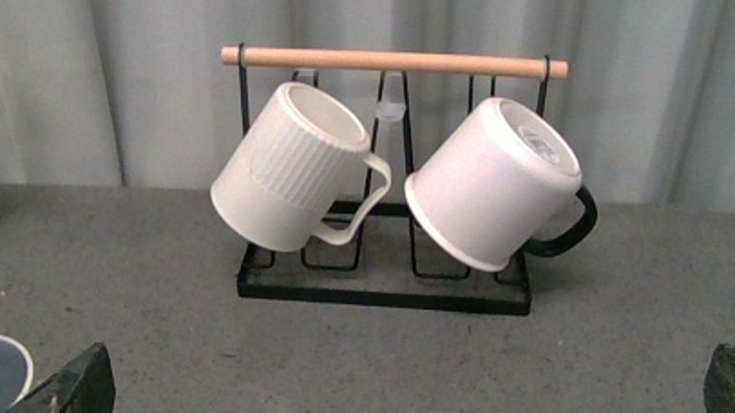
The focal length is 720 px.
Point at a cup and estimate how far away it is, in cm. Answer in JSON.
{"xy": [276, 191], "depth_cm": 48.8}
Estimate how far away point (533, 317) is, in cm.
54.3
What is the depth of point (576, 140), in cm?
70.2
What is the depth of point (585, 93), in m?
0.68
